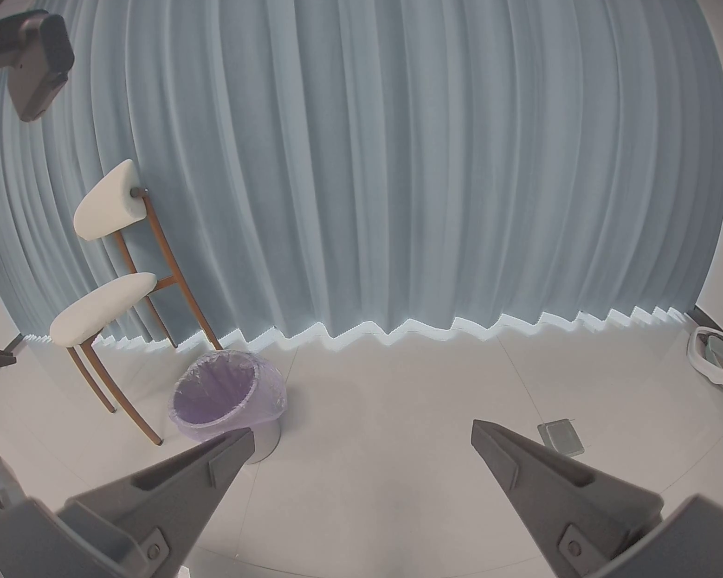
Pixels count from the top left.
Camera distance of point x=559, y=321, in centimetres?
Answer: 92.3 centimetres
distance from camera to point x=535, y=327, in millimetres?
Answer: 914 millimetres
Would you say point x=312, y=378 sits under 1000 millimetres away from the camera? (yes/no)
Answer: Yes
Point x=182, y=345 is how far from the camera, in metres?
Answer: 0.972 metres
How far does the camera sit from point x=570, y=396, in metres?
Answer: 0.587 metres
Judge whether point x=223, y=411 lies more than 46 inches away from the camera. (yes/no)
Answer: No
